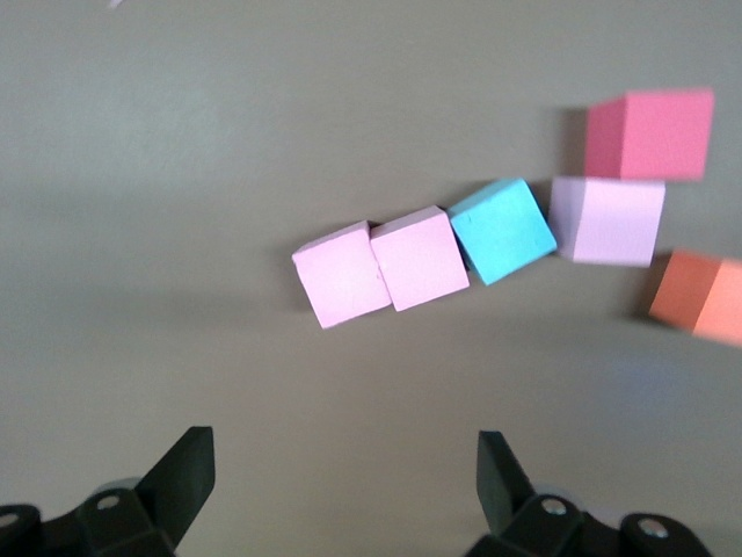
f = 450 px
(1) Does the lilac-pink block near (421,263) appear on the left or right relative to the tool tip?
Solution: right
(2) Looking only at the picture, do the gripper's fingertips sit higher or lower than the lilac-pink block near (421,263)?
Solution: lower
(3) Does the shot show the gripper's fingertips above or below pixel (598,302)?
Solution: below
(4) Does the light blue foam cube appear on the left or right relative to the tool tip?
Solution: right
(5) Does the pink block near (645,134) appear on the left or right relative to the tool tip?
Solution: right
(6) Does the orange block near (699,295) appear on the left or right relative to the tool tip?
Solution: right
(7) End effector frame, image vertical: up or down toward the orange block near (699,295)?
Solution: up
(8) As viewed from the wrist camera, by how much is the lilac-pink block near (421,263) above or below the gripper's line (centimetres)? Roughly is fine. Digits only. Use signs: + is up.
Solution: +6
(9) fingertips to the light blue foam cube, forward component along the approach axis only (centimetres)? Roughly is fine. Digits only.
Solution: 18
